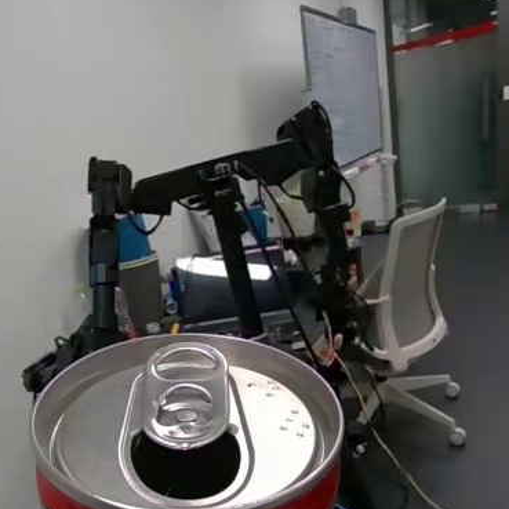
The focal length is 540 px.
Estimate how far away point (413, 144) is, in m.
6.192
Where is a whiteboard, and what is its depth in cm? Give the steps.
Pixel: (342, 69)
Edges: (338, 19), (350, 162)
Apparent span = √((350 − 338)² + (162 − 19)²) = 144 px
Real span ≈ 87.0 cm
Distance = focal length × real span / apparent span = 540 × 87.0 / 144 = 326.2 cm
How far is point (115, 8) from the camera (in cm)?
200.1
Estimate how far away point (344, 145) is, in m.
3.505
